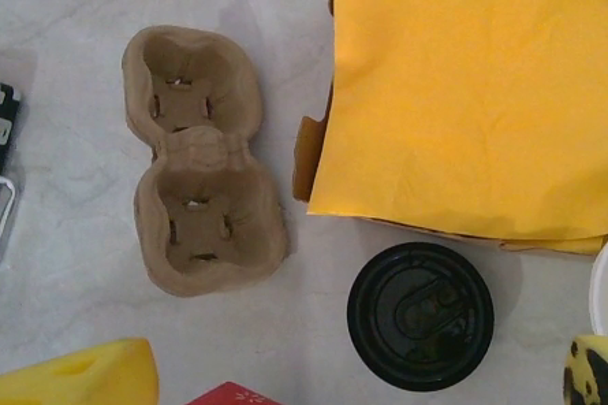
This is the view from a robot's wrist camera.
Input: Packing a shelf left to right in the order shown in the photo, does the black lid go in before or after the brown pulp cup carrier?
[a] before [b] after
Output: [b]
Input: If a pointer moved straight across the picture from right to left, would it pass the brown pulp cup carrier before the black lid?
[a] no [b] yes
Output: [a]
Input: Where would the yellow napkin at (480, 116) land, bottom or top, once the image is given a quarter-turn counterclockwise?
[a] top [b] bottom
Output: [a]
